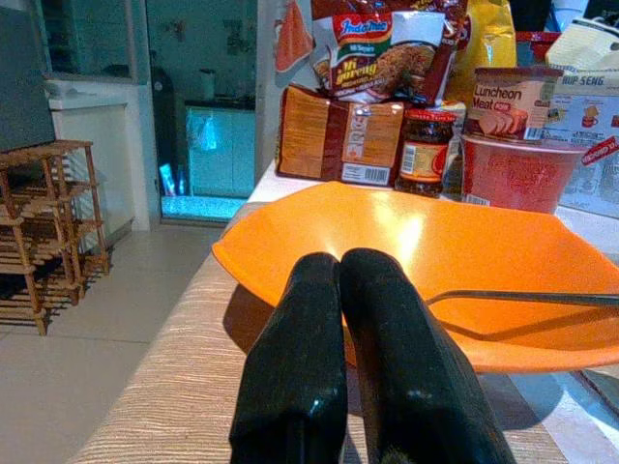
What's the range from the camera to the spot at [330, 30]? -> The distance between the lens and the spot at [330, 30] is 49.6 centimeters.
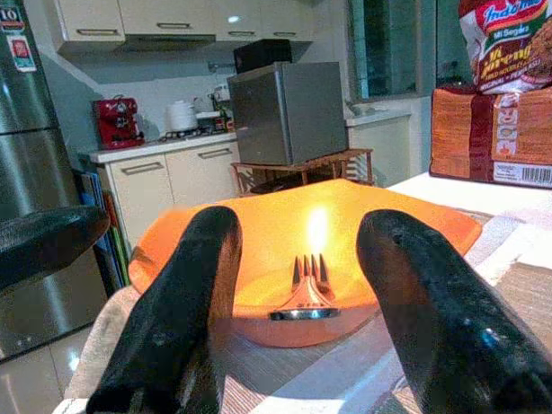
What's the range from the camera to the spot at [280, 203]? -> The distance between the lens and the spot at [280, 203] is 31.1 centimeters.
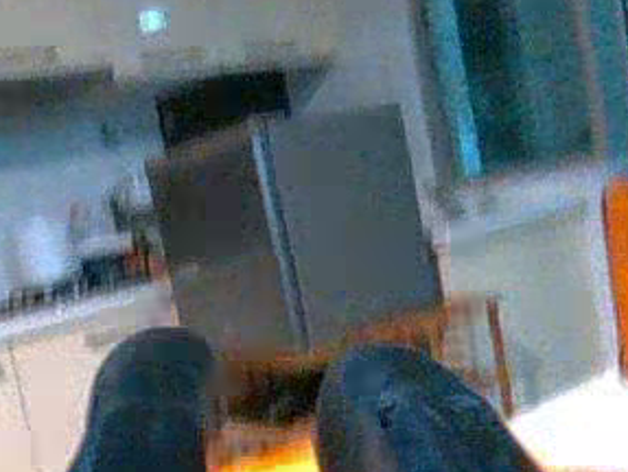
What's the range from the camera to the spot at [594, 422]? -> The distance between the lens and the spot at [594, 422] is 51.5 centimeters.
